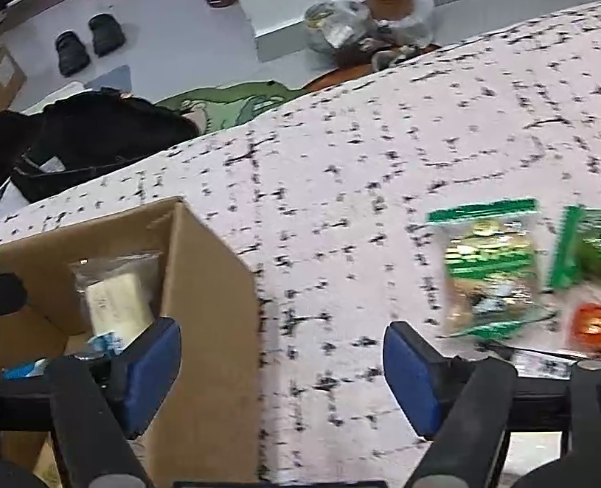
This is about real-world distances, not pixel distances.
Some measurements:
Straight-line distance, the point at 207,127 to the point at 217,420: 111 centimetres.
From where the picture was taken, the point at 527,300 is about 26 centimetres away.
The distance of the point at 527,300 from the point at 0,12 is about 327 centimetres.
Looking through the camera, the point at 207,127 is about 127 centimetres away.
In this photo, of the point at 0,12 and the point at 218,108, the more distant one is the point at 0,12.
